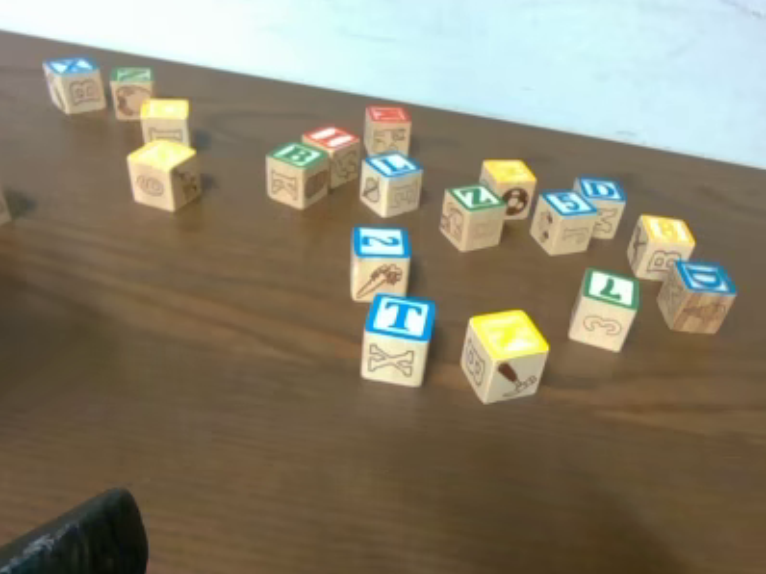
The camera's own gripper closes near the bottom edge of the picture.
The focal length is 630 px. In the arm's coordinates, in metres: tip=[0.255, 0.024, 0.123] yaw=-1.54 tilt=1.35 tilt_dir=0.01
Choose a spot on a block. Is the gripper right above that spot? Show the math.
Block: pixel (503, 347)
Where the gripper would land: below the image
Offset right in the image: about 0.034 m
Offset up in the image: about 0.164 m
Image right, in the arm's axes = (cos(yaw), sin(yaw)) = (cos(-1.54), sin(-1.54)) = (0.031, -1.000)
Image up, in the arm's axes = (-sin(yaw), cos(yaw)) = (1.000, 0.031)
Move = offset right * image right + offset up * image up = 0.034 * (0.031, -1.000) + 0.164 * (1.000, 0.031) = (0.165, -0.029) m
Target = tip + move = (0.255, 0.024) + (0.165, -0.029) = (0.420, -0.005) m
Distance to move = sqrt(0.165^2 + (-0.029)^2) = 0.168 m
Lined up (within 0.02 m)? 0.168 >= 0.02, so no
